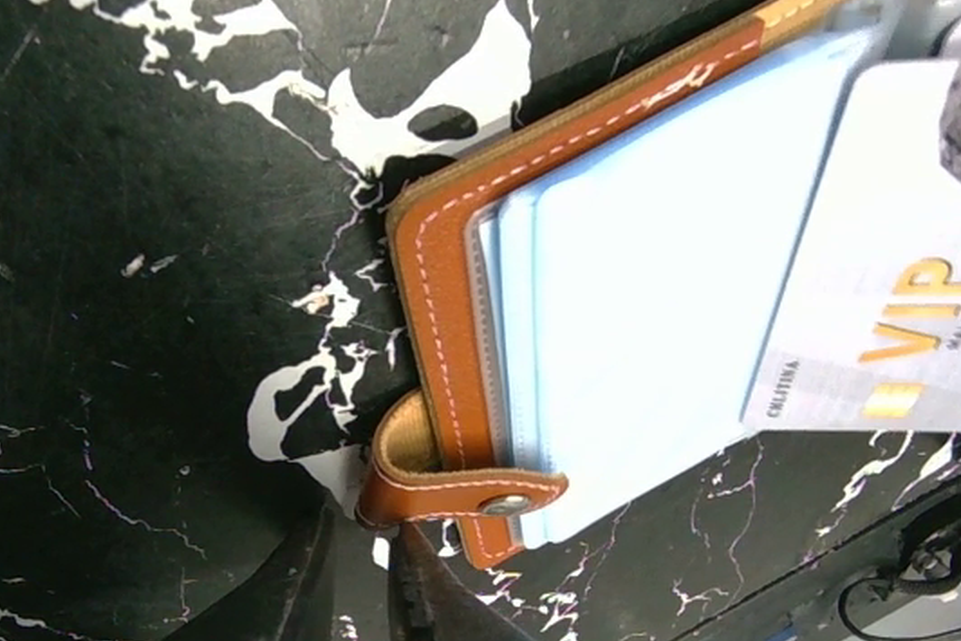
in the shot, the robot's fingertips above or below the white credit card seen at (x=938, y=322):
below
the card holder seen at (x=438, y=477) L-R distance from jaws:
0.014 meters to the right
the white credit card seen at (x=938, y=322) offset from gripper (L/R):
0.105 meters to the right
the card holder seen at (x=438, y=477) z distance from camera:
0.133 meters
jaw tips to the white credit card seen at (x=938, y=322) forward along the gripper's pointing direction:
0.022 meters
